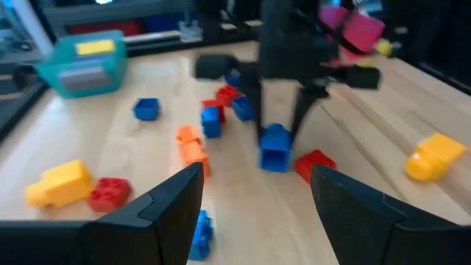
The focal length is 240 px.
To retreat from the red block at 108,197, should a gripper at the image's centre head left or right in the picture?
right

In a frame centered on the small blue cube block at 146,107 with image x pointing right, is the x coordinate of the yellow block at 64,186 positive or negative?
negative

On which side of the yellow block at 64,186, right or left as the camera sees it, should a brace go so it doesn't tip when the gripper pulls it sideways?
right

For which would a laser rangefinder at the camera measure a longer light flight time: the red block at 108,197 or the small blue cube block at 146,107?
the small blue cube block

